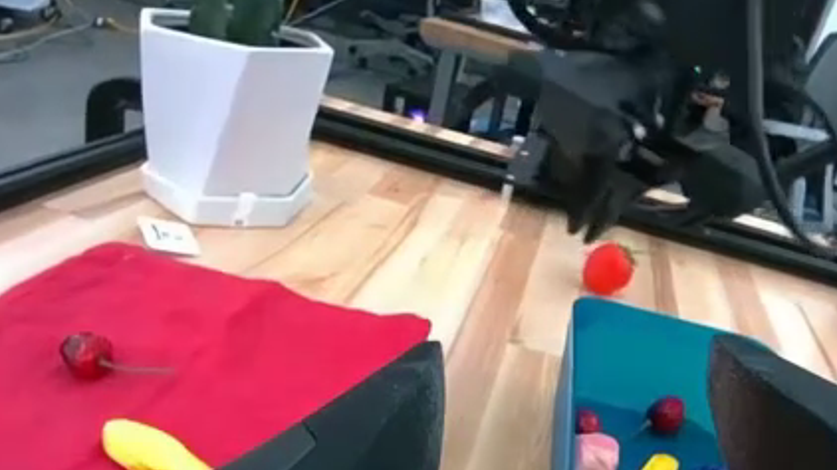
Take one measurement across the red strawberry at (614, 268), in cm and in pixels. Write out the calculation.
True span ≈ 4.3 cm
Edges: (584, 268), (633, 268)
Span in pixels = 633 − 584 = 49 px
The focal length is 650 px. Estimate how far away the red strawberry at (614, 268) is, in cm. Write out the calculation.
Depth = focal length × true span ÷ span in pixels = 650 × 4.3 ÷ 49 = 57.0 cm
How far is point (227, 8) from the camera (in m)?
0.464
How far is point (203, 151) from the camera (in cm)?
47.3
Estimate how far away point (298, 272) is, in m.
0.468
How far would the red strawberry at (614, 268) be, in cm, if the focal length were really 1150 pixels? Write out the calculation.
Depth = focal length × true span ÷ span in pixels = 1150 × 4.3 ÷ 49 = 100.9 cm
